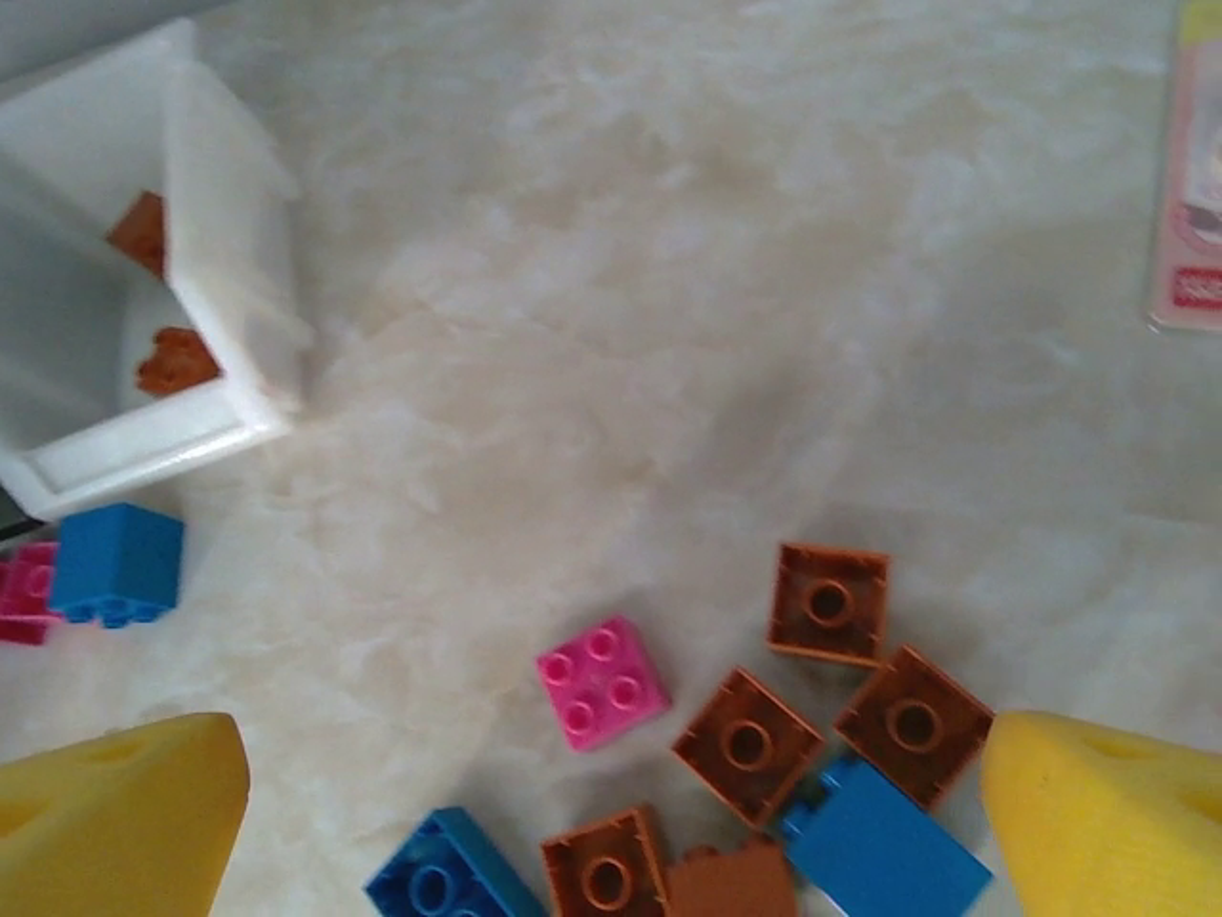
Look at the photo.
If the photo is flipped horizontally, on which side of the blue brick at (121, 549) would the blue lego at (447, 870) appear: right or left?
left

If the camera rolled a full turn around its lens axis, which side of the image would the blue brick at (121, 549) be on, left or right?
left

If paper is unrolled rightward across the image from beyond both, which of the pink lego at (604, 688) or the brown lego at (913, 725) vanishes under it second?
the brown lego

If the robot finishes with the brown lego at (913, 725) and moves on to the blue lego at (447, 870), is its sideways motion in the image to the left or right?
left

